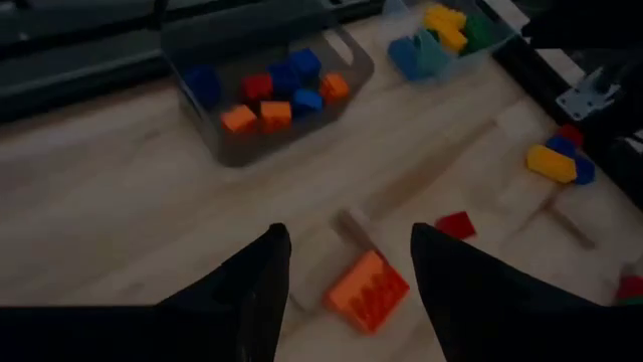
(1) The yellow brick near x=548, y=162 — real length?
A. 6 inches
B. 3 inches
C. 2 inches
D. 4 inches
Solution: B
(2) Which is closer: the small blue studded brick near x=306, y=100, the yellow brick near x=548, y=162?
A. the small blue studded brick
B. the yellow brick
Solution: A
